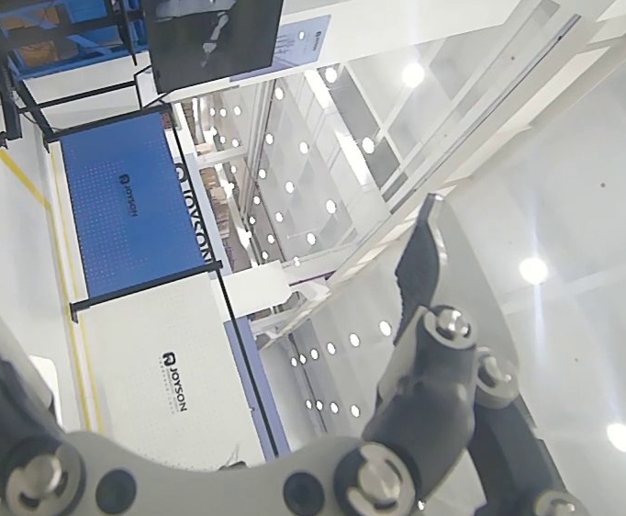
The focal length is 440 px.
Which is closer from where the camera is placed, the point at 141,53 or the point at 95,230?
the point at 141,53

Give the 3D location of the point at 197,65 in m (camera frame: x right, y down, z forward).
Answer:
(-0.712, -1.225, 2.615)

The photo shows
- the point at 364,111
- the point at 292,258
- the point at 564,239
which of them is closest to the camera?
the point at 564,239

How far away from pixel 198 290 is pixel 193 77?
1.492 metres

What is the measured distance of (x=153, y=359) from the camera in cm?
296.6

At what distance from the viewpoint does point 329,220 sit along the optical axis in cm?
761.3

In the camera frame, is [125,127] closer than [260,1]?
No

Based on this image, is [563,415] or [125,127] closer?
[125,127]

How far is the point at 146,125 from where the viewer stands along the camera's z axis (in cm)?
348.0

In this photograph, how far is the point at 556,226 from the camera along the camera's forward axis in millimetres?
5002

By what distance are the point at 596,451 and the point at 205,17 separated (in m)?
5.499

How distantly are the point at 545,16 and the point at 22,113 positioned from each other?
15.344 ft

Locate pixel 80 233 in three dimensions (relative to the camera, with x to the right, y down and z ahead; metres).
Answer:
(-1.766, -0.155, 3.130)

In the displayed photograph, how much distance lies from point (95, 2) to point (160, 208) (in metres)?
1.571

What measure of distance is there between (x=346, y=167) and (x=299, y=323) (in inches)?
120.06

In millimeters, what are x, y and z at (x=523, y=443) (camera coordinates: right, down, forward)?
(36, 32, 90)

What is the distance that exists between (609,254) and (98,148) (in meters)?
4.725

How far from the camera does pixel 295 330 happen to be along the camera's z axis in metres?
8.366

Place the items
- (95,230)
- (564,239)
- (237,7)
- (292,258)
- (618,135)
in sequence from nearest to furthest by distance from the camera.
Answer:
(237,7)
(95,230)
(618,135)
(564,239)
(292,258)

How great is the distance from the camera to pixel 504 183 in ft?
17.650

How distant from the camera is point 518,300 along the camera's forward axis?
18.405 ft

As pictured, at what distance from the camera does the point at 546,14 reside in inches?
166.20

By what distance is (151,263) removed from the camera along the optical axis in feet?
10.428
